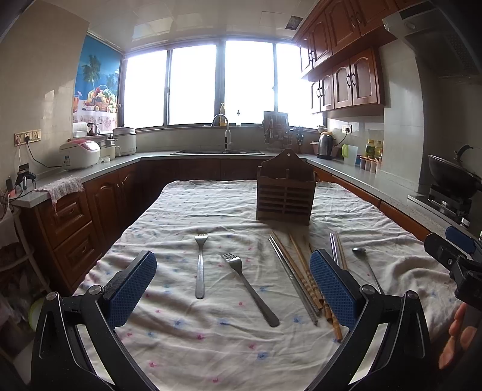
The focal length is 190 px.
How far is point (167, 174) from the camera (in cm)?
151.4
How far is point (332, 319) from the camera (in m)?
0.183
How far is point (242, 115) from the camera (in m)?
2.040
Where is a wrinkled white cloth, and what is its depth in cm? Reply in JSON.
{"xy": [211, 340], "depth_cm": 16.8}
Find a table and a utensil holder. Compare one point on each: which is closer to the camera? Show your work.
Table: at (187, 331), depth ≈ 17.8 cm
Utensil holder: at (286, 195), depth ≈ 44.6 cm
Compare the depths: 17.8 < 44.6
Answer: table
